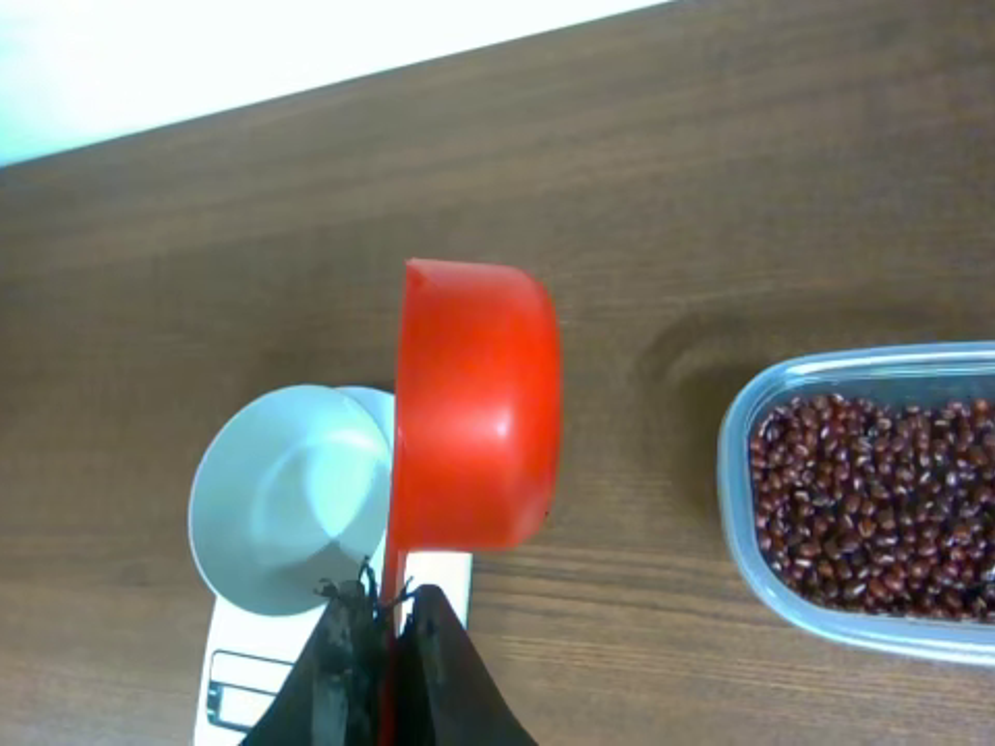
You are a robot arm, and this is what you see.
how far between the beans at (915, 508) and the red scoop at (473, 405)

Measured point to point, the beans and the red scoop are 273 millimeters apart.

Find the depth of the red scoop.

The z-distance from the camera to the red scoop is 92 millimeters.

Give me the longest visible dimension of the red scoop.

The estimated length of the red scoop is 43 millimeters.

